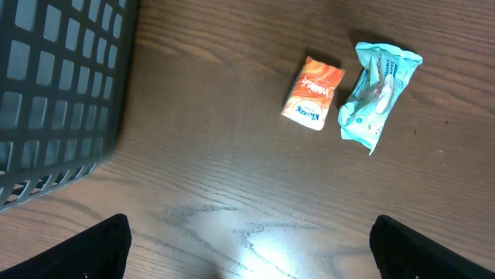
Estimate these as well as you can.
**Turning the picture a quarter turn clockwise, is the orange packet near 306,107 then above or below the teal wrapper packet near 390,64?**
above

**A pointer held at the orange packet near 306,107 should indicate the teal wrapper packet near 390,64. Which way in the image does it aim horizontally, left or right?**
right

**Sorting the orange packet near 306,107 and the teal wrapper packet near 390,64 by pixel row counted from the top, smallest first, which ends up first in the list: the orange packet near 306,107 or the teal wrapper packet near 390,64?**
the teal wrapper packet

